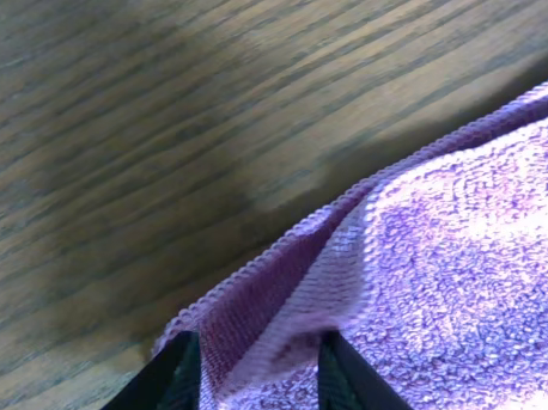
Input: The gripper should point straight at the lavender cloth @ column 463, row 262. How far must it move in each in-plane direction? A rough figure will do.
Output: right 0.06 m, up 0.01 m
Input: Say the depth of the lavender cloth. A rough figure will do.
Output: approx. 0.12 m
